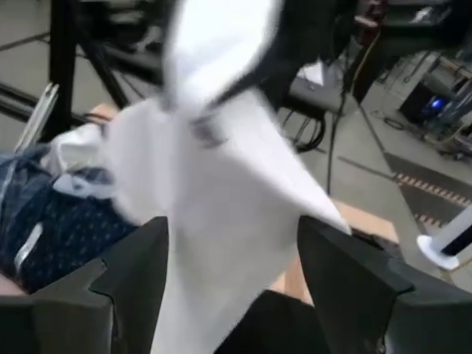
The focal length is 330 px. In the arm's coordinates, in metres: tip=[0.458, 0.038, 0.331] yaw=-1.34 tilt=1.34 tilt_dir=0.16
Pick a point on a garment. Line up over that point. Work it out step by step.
Garment: at (207, 184)
Spot straight below the gripper: (232, 232)
Error right in the picture ~ -0.013 m
Error up in the picture ~ 0.000 m
Picture right, in the arm's axes = (cos(yaw), sin(yaw)) = (cos(-1.34), sin(-1.34)) = (0.229, -0.973)
Picture up, in the arm's axes = (-sin(yaw), cos(yaw)) = (0.973, 0.229)
Move = error right * picture right + error up * picture up = -0.013 * (0.229, -0.973) + 0.000 * (0.973, 0.229) = (-0.003, 0.013) m
Target = tip + move = (0.458, 0.038) + (-0.003, 0.013) = (0.455, 0.051) m
Distance to move = sqrt((-0.003)**2 + 0.013**2) = 0.013 m
Lined up before the move (within 0.02 m)? 0.013 < 0.02, so yes
